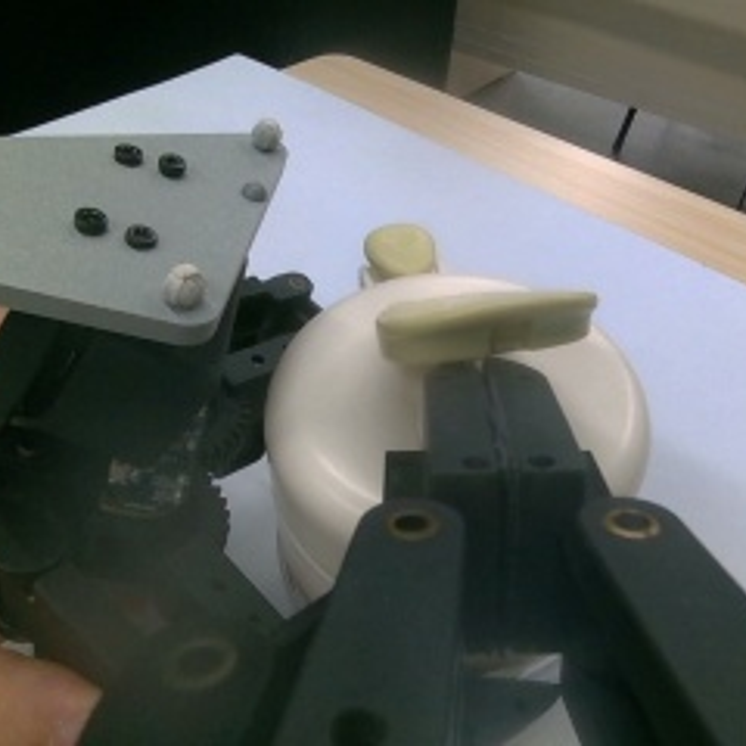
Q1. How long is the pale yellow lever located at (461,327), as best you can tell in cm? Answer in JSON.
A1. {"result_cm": 3.3}

